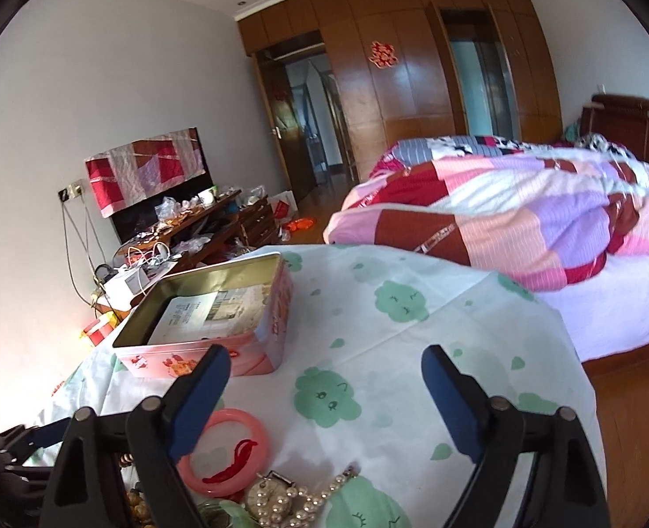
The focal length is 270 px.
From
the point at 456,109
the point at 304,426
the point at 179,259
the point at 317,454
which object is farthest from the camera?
the point at 456,109

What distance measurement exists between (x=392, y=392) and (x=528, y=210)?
1.560 feet

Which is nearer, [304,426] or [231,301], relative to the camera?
[304,426]

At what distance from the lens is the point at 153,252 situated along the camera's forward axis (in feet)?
3.925

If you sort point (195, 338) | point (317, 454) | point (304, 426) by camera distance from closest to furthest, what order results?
point (317, 454) → point (304, 426) → point (195, 338)

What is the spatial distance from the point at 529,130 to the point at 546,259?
8.975ft

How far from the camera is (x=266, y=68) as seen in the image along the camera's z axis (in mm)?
2715

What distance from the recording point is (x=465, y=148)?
1049mm

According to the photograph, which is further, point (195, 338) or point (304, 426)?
point (195, 338)

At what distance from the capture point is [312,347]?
242 mm

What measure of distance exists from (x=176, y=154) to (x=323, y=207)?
1.730 metres

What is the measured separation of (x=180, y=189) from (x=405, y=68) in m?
2.503

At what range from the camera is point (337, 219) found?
678 millimetres

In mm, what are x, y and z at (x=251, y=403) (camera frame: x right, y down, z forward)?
(-61, 115, 196)

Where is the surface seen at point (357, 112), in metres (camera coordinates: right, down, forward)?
(0.366, -1.704, 2.683)

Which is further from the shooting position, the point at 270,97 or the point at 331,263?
the point at 270,97

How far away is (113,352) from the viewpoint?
0.280m

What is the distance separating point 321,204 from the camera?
121.41 inches

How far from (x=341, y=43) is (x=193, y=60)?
1588 millimetres

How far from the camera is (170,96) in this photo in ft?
5.142

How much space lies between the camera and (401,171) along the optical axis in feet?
2.735

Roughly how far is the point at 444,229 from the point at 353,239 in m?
0.190

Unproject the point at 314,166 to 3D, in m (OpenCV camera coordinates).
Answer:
(-0.155, -1.508, 3.969)
